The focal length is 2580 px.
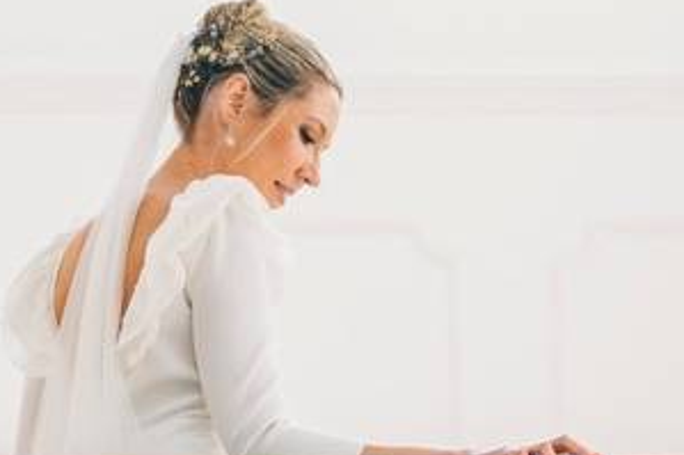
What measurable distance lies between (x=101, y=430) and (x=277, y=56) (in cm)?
66

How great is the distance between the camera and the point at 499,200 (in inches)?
307

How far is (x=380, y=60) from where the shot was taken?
7.84 m

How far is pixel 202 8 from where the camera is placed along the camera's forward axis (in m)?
7.92

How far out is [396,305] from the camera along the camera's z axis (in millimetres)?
7723

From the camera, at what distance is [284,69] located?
3842mm

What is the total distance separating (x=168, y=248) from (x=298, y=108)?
409 mm

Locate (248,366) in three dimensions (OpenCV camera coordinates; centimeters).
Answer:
(-13, 19, 345)

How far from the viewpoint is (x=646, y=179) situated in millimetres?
7839

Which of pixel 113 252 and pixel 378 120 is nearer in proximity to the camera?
pixel 113 252

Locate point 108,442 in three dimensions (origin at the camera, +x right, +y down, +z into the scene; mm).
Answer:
(-321, 296, 3545)

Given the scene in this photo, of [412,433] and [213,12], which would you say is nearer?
[213,12]

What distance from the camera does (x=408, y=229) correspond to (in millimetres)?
7775

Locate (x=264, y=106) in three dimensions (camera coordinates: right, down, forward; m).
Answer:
(-0.12, -0.18, 3.84)

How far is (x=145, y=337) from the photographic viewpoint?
11.6ft

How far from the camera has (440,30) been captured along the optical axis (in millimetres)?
7889

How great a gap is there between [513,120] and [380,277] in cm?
63

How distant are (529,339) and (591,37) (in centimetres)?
95

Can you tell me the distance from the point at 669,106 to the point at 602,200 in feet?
1.15

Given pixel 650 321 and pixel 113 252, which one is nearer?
pixel 113 252

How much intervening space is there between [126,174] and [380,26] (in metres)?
4.23
